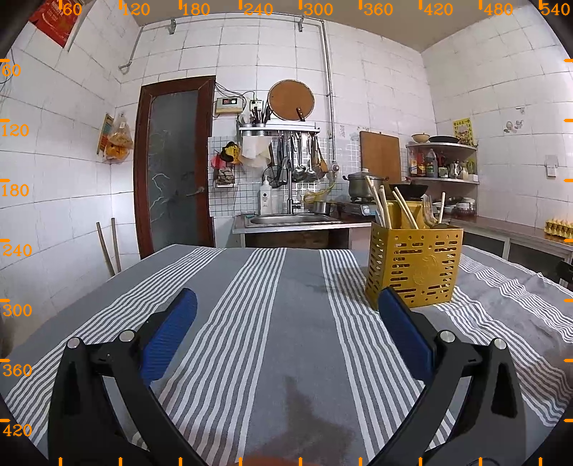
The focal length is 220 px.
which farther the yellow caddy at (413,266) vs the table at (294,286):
table
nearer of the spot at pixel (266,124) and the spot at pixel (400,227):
spot at pixel (400,227)
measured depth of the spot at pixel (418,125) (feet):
5.9
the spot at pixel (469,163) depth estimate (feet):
4.8
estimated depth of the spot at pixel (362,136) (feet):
5.5
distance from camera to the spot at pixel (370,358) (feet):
0.7
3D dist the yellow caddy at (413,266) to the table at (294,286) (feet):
0.7
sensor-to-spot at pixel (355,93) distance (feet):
5.3
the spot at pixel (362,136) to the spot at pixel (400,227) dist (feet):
5.2
